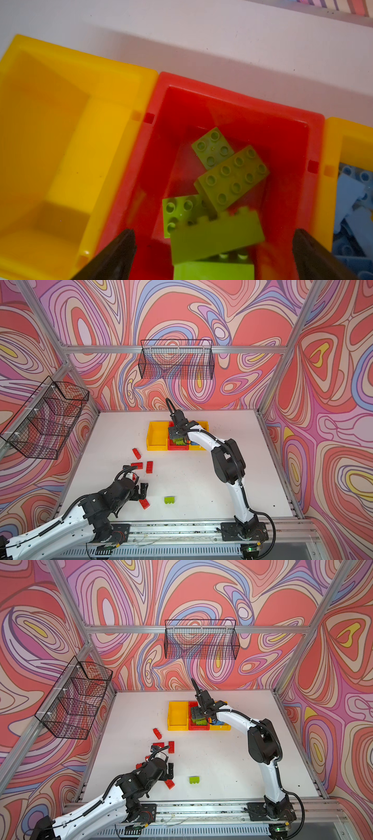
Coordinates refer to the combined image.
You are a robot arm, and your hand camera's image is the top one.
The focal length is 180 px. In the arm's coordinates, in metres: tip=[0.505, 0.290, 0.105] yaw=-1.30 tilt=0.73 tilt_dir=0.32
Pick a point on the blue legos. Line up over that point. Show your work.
Blue legos: at (363, 227)
Spot straight below the gripper: (212, 222)
Offset right in the image ~ 0.122 m
Offset up in the image ~ -0.006 m
Image right, in the arm's axes = (cos(yaw), sin(yaw)) = (cos(-1.30), sin(-1.30)) = (0.267, -0.964)
Image up, in the arm's axes = (-sin(yaw), cos(yaw)) = (0.964, 0.267)
Move = offset right * image right + offset up * image up = 0.122 * (0.267, -0.964) + (-0.006) * (0.964, 0.267) = (0.027, -0.119) m
Target = tip + move = (0.505, 0.290) + (0.027, -0.119) = (0.532, 0.171) m
Length of the move = sqrt(0.027**2 + (-0.119)**2) = 0.122 m
Lined up to begin with (within 0.02 m)? 0.122 >= 0.02, so no
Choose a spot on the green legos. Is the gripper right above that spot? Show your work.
Green legos: at (232, 178)
Spot straight below the gripper: (212, 222)
Offset right in the image ~ 0.017 m
Offset up in the image ~ 0.032 m
Image right, in the arm's axes = (cos(yaw), sin(yaw)) = (cos(-1.30), sin(-1.30)) = (0.267, -0.964)
Image up, in the arm's axes = (-sin(yaw), cos(yaw)) = (0.964, 0.267)
Move = offset right * image right + offset up * image up = 0.017 * (0.267, -0.964) + 0.032 * (0.964, 0.267) = (0.035, -0.008) m
Target = tip + move = (0.505, 0.290) + (0.035, -0.008) = (0.540, 0.282) m
Length of the move = sqrt(0.035**2 + (-0.008)**2) = 0.036 m
Lined up (within 0.02 m)? 0.036 >= 0.02, so no
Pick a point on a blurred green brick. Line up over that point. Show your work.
Blurred green brick: at (217, 237)
Spot straight below the gripper: (212, 222)
Offset right in the image ~ 0.004 m
Offset up in the image ~ -0.012 m
Image right, in the arm's axes = (cos(yaw), sin(yaw)) = (cos(-1.30), sin(-1.30)) = (0.267, -0.964)
Image up, in the arm's axes = (-sin(yaw), cos(yaw)) = (0.964, 0.267)
Move = offset right * image right + offset up * image up = 0.004 * (0.267, -0.964) + (-0.012) * (0.964, 0.267) = (-0.011, -0.007) m
Target = tip + move = (0.505, 0.290) + (-0.011, -0.007) = (0.494, 0.283) m
Length of the move = sqrt((-0.011)**2 + (-0.007)**2) = 0.013 m
Lined up to begin with (within 0.02 m)? 0.013 < 0.02, so yes
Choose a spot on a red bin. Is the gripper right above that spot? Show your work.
Red bin: at (241, 104)
Spot straight below the gripper: (212, 222)
Offset right in the image ~ 0.021 m
Offset up in the image ~ 0.076 m
Image right, in the arm's axes = (cos(yaw), sin(yaw)) = (cos(-1.30), sin(-1.30)) = (0.267, -0.964)
Image up, in the arm's axes = (-sin(yaw), cos(yaw)) = (0.964, 0.267)
Move = offset right * image right + offset up * image up = 0.021 * (0.267, -0.964) + 0.076 * (0.964, 0.267) = (0.079, 0.000) m
Target = tip + move = (0.505, 0.290) + (0.079, 0.000) = (0.584, 0.290) m
Length of the move = sqrt(0.079**2 + 0.000**2) = 0.079 m
Lined up (within 0.02 m)? 0.079 >= 0.02, so no
